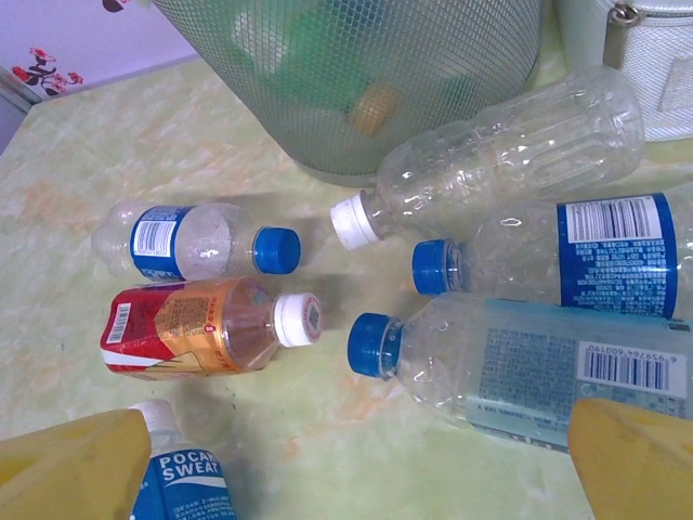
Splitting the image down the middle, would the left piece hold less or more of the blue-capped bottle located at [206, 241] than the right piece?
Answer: more
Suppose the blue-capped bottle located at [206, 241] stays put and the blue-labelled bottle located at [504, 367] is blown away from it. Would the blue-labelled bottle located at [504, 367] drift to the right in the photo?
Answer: yes
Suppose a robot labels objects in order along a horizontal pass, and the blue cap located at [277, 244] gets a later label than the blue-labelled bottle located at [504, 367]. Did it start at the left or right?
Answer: right
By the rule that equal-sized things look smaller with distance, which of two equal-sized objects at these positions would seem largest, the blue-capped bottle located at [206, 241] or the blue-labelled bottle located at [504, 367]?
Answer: the blue-labelled bottle
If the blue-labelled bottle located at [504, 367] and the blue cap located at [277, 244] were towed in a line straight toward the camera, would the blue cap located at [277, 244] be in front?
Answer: no
